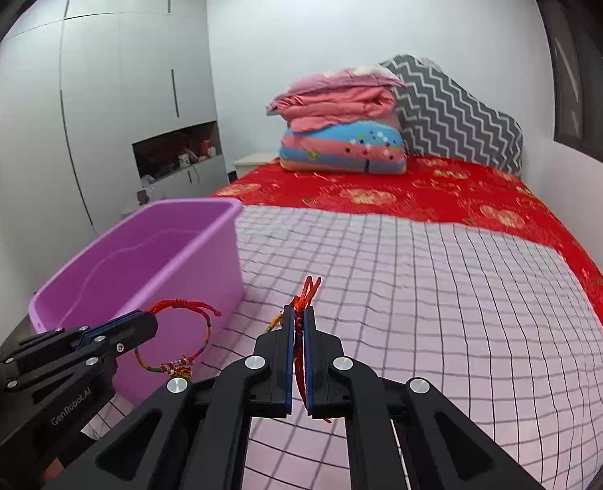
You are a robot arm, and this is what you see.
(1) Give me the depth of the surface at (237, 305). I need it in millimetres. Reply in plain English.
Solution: The distance from the camera to the surface at (237, 305) is 445 millimeters.
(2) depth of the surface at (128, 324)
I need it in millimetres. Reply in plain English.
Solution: The surface at (128, 324) is at a depth of 118 millimeters.
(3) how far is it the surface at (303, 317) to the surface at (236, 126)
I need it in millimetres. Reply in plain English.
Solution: Straight-line distance, the surface at (303, 317) to the surface at (236, 126): 2485 millimeters.
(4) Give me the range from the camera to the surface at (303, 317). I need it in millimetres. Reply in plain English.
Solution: Measured from the camera, the surface at (303, 317) is 113 millimeters away.
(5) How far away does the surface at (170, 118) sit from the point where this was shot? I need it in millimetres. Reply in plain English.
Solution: The distance between the lens and the surface at (170, 118) is 1666 millimeters.
